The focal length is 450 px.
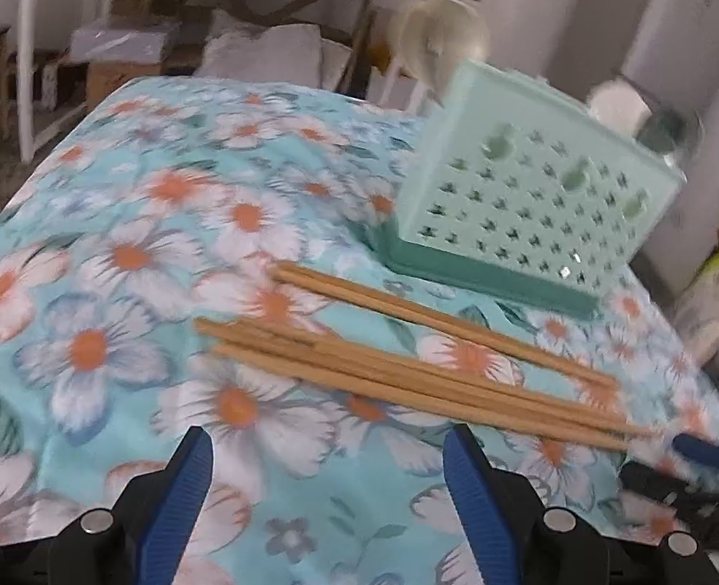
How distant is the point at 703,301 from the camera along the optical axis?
1208 millimetres

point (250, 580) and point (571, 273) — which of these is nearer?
point (250, 580)

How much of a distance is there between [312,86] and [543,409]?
1.532 meters

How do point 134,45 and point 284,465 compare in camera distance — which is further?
point 134,45

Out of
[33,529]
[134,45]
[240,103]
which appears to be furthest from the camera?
[134,45]

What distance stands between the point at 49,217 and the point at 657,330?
48.1 centimetres

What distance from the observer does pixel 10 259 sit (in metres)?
0.173

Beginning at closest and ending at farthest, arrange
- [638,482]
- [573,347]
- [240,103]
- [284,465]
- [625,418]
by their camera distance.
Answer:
[284,465], [638,482], [625,418], [573,347], [240,103]

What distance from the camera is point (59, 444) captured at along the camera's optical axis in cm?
12.7

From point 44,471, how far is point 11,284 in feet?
0.315

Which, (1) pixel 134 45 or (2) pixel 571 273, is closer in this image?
(2) pixel 571 273

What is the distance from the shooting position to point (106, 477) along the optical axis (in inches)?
4.99

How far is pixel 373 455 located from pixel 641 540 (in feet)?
0.525

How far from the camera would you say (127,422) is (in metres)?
0.144

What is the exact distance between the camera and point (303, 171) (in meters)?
0.312

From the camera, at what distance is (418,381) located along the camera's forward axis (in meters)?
0.210

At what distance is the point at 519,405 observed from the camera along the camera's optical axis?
0.724 ft

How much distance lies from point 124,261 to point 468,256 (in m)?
0.208

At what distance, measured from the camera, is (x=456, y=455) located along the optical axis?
0.105 m

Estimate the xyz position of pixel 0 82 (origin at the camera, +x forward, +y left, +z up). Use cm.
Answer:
(102.7, 118.5, 74.4)

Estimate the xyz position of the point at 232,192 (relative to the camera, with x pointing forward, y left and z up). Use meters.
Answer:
(0.259, 0.075, 0.061)

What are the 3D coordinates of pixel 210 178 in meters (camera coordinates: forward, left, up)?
(0.266, 0.093, 0.073)

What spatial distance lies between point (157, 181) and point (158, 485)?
0.741ft
